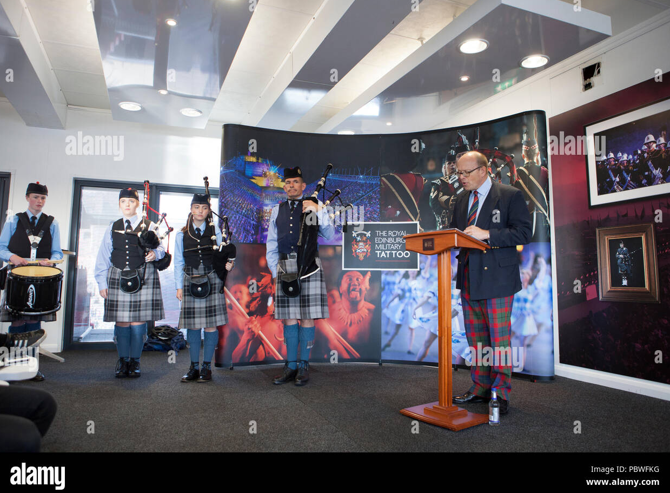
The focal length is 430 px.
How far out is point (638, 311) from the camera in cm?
347

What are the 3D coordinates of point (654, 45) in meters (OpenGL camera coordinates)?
(2.54, 1.60, -3.41)

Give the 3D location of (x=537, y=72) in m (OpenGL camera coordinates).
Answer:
(1.86, 1.60, -3.94)

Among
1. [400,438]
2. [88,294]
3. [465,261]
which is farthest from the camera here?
[88,294]

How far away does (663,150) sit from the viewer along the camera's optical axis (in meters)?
3.34

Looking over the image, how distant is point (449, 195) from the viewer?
14.0 ft

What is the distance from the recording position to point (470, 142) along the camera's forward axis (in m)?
4.27

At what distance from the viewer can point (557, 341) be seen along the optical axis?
4.15 m

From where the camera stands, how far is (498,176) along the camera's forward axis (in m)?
4.11

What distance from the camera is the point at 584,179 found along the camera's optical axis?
13.0ft

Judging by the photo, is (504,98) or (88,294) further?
(88,294)

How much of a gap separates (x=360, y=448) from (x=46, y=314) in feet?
10.1

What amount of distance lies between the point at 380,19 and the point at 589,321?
3147mm

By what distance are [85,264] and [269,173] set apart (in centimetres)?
314

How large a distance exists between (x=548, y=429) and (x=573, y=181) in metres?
2.54

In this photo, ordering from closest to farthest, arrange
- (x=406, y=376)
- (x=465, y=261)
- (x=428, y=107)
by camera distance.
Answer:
(x=465, y=261)
(x=406, y=376)
(x=428, y=107)

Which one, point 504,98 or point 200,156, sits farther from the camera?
point 200,156

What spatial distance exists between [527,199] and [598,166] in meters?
0.66

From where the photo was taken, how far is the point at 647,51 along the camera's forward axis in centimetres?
346

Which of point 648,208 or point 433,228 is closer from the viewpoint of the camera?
point 648,208

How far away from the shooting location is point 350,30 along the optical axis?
3.46m

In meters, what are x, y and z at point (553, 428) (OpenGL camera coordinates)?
(1.25, -1.04, -2.47)

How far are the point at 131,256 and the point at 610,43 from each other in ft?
15.0
